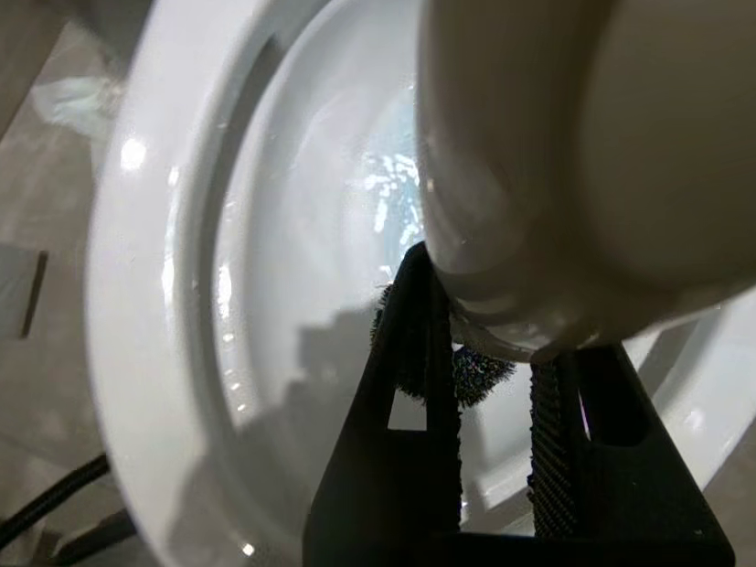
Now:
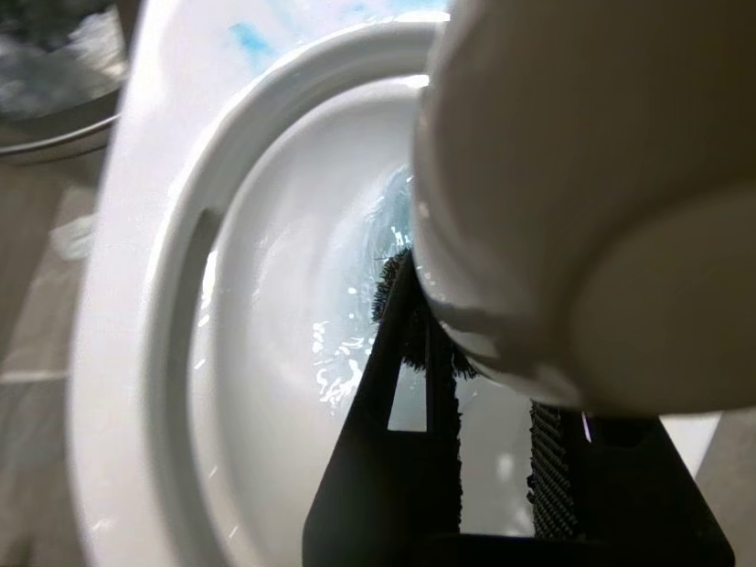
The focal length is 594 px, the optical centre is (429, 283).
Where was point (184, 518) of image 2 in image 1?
[202, 370]
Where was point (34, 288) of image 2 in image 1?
[2, 149]
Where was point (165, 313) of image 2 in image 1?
[215, 133]
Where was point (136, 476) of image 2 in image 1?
[161, 307]
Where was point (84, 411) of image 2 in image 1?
[108, 224]
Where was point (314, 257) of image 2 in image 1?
[360, 132]
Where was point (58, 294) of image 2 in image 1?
[29, 160]
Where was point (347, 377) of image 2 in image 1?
[374, 270]
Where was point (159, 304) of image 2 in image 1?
[213, 120]
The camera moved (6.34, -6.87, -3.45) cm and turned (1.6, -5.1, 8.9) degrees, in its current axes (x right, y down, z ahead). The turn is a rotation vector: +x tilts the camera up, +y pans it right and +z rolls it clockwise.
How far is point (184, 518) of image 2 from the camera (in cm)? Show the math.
Match in image 1: (202, 370)
Lens distortion: small
Without the rotation = (202, 370) rotated by (-1.6, 5.1, -8.9) degrees = (276, 414)
Disparity in y = 414 − 518 = -104 px
Pixels from centre = 414 − 283 = 131 px
Depth = (focal length × move down − pixels from centre × move ahead) ÷ disparity = (594 × (-6.87) − 131 × (-3.45)) ÷ (-104) = (-4080.78 − (-451.95)) ÷ (-104) = -3628.83 ÷ (-104) = 34.9 cm
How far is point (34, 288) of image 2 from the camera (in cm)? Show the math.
Match in image 1: (2, 149)
Lens distortion: small
Without the rotation = (2, 149) rotated by (-1.6, 5.1, -8.9) degrees = (66, 233)
Disparity in y = 233 − 288 = -55 px
Pixels from centre = 233 − 283 = -50 px
Depth = (focal length × move down − pixels from centre × move ahead) ÷ disparity = (594 × (-6.87) − (-50) × (-3.45)) ÷ (-55) = (-4080.78 − 172.5) ÷ (-55) = -4253.28 ÷ (-55) = 77.3 cm
